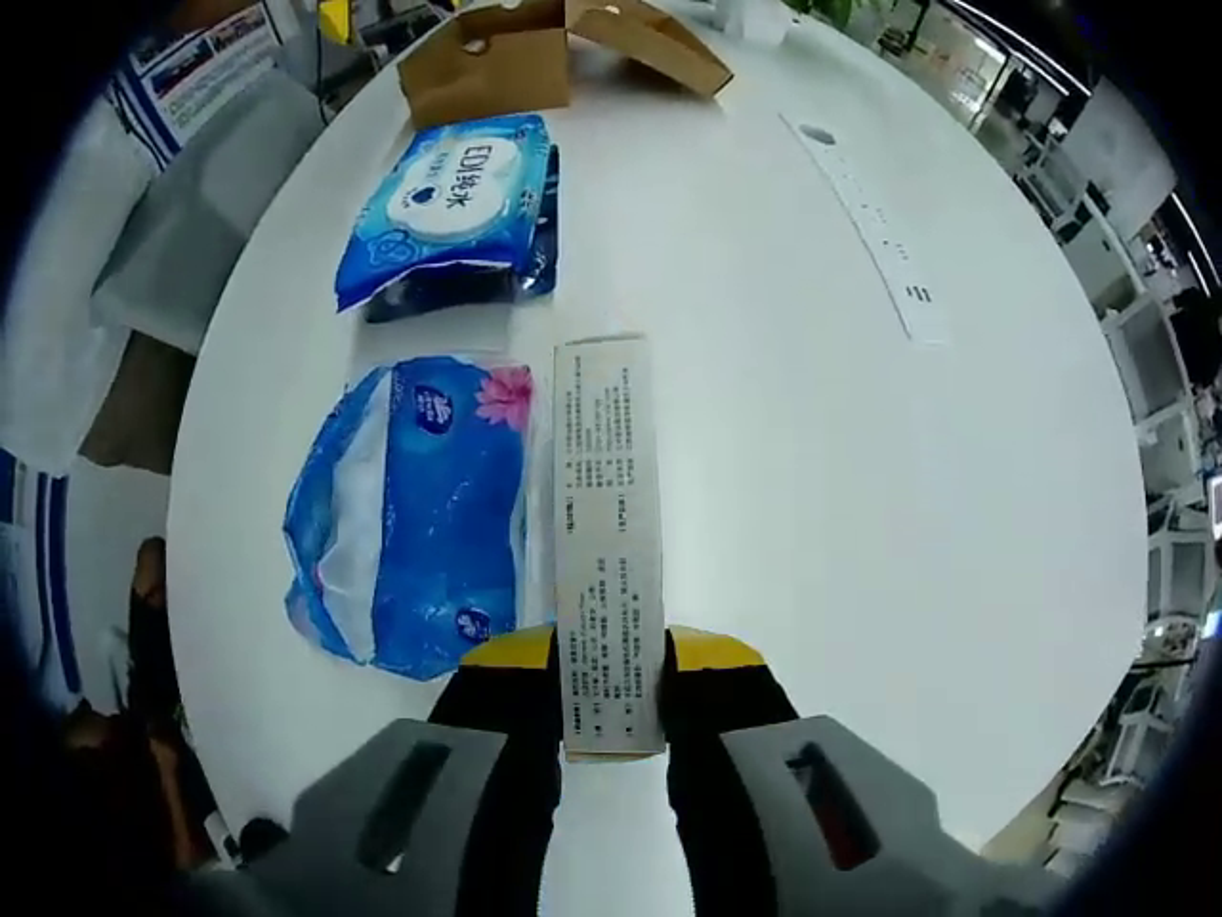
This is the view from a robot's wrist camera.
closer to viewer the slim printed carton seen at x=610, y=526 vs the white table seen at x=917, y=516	slim printed carton
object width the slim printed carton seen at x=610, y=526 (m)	0.027
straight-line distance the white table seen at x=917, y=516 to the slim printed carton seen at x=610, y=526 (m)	0.180
